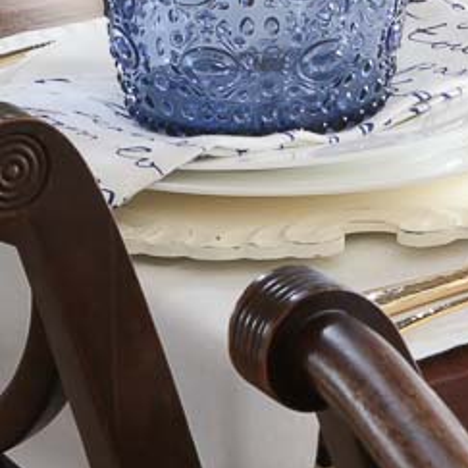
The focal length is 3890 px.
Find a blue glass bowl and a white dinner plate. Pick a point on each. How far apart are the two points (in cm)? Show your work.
Blue glass bowl: pixel (253, 16), depth ~ 179.6 cm
White dinner plate: pixel (447, 149), depth ~ 179.5 cm
Gap in the image plane ~ 10.8 cm
Depth gap = 179.6 - 179.5 = 0.1 cm
Straight-line distance = sqrt(gap in the image plane**2 + depth gap**2) = sqrt(10.8**2 + 0.1**2) = 10.8 cm
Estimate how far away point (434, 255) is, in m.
1.734
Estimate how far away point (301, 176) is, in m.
1.772
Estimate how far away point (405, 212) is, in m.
1.757
